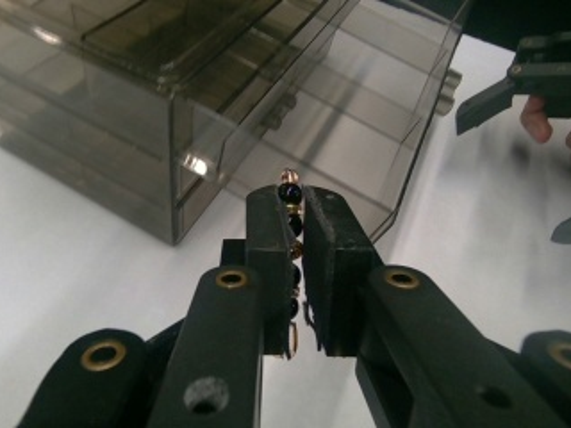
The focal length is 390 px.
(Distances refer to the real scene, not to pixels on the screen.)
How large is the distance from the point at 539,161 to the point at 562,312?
132 millimetres

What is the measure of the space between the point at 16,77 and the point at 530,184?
1.104 feet

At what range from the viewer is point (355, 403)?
18.6 cm

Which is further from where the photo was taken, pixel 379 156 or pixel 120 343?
pixel 379 156

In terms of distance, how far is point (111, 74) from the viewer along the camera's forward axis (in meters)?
0.14

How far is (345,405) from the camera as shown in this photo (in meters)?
0.18

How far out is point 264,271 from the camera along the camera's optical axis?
0.260 feet

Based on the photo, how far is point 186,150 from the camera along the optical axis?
15.8cm

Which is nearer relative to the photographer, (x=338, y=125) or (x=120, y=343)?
(x=120, y=343)

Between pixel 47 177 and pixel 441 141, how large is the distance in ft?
0.92

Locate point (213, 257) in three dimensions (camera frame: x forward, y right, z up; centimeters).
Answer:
(21.3, -4.0, -2.4)

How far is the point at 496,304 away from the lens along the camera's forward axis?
237 mm

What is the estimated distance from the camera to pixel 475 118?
0.27m

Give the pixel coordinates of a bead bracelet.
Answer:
(293,222)

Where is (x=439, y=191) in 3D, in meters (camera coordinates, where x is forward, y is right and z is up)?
(0.282, 0.107, 0.016)

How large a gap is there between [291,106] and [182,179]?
0.15m

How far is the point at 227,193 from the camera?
0.24m
